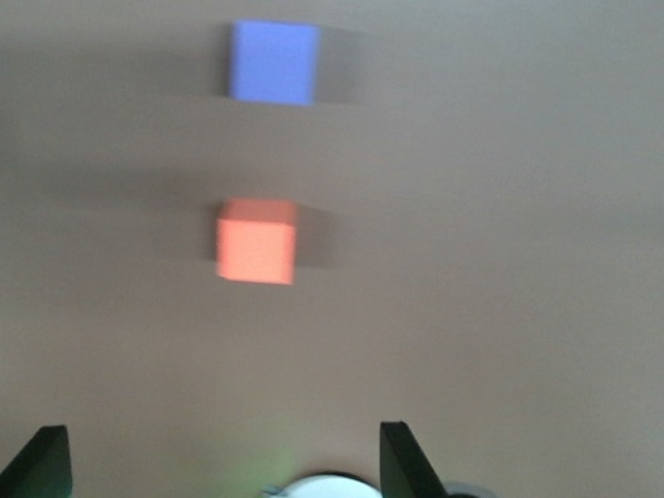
**Left or right: which way must the jaws travel to line up with the purple block located at (274, 63)? Format: JSON**
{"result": "right"}

**Before approaching the orange block located at (257, 242), how far must I move horizontally and vertically to be lined up? In inches, please. Format: JSON Count right and down as positive.**
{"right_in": 0.4, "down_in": -0.9}

**How far forward of the tool tip is the purple block located at (274, 63), along the tool axis? In inches, please. Format: JSON**
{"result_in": 10.5}

**Vertical misalignment, gripper frame, to the purple block located at (274, 63): how much and which way? In inches, please. Format: JSON Count down as positive.**
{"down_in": -6.7}

